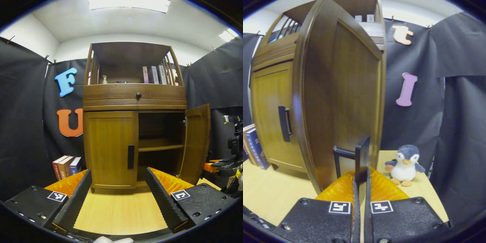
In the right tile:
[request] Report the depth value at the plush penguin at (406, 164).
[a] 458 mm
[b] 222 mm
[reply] a
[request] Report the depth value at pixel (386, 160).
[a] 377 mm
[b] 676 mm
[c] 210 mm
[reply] b
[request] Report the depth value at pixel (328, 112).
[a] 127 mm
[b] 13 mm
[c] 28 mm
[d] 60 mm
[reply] a
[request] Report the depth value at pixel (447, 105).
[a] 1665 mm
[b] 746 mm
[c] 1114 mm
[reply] b
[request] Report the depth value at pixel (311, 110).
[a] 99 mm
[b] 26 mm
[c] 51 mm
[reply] a
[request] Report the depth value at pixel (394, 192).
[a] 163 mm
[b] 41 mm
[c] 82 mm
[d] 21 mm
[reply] c
